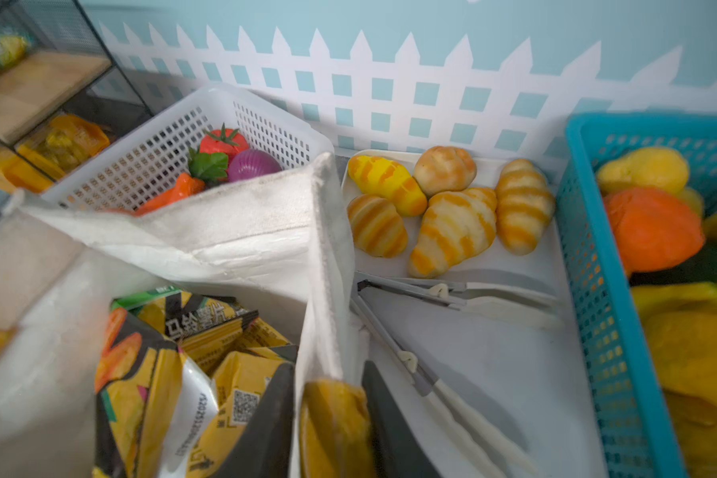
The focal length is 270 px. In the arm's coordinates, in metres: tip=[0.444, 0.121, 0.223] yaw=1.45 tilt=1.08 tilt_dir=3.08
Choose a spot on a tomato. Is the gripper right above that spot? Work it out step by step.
Tomato: pixel (224, 140)
Spot straight below the gripper: (325, 382)
Gap right in the picture: about -0.163 m
Gap up in the picture: about 0.318 m
Picture right, in the arm's axes = (cos(yaw), sin(yaw)) = (cos(1.45), sin(1.45)) = (0.121, 0.993)
Picture up, in the arm's axes = (-sin(yaw), cos(yaw)) = (-0.993, 0.121)
Move = gap right * picture right + gap up * picture up = -0.163 * (0.121, 0.993) + 0.318 * (-0.993, 0.121) = (-0.335, -0.123) m
Target = tip + move = (0.444, 0.121) + (-0.335, -0.123) = (0.109, -0.002) m
Length of the move = sqrt((-0.335)^2 + (-0.123)^2) = 0.357 m
Lined up (within 0.02 m)? 0.357 >= 0.02, so no
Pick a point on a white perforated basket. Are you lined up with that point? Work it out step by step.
White perforated basket: pixel (136, 170)
Spot straight below the gripper: (325, 382)
Gap right in the picture: about -0.283 m
Gap up in the picture: about 0.273 m
Picture right, in the arm's axes = (cos(yaw), sin(yaw)) = (cos(1.45), sin(1.45)) = (0.121, 0.993)
Picture up, in the arm's axes = (-sin(yaw), cos(yaw)) = (-0.993, 0.121)
Move = gap right * picture right + gap up * picture up = -0.283 * (0.121, 0.993) + 0.273 * (-0.993, 0.121) = (-0.305, -0.248) m
Target = tip + move = (0.444, 0.121) + (-0.305, -0.248) = (0.139, -0.127) m
Length of the move = sqrt((-0.305)^2 + (-0.248)^2) = 0.393 m
Lined up (within 0.02 m)? 0.393 >= 0.02, so no
